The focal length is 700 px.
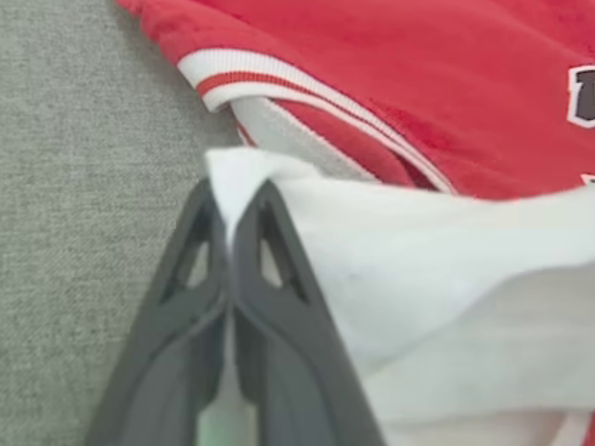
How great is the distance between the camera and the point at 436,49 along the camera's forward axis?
223 millimetres

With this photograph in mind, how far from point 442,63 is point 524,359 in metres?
0.125

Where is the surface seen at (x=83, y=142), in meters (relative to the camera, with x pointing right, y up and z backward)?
(-0.053, 0.020, -0.170)

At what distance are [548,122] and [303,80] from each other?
8.4 centimetres

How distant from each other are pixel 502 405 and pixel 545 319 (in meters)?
0.015

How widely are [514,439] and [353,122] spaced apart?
0.260 feet

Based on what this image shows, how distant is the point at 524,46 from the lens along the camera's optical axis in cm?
23.1

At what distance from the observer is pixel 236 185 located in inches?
3.89

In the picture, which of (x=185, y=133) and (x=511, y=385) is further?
(x=185, y=133)

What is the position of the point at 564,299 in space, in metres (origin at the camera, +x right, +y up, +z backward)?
(0.042, -0.012, -0.120)

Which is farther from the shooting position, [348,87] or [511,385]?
[348,87]

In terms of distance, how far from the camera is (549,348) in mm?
121

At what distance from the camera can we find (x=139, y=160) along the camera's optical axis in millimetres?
172

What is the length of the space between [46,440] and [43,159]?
67 mm

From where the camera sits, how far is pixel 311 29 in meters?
0.216

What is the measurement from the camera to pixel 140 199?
0.165m

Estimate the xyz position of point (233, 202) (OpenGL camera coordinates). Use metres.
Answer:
(-0.009, 0.003, -0.096)

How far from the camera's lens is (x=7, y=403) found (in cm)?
12.9

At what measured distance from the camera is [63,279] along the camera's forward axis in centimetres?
14.7

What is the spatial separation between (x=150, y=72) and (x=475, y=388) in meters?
0.123
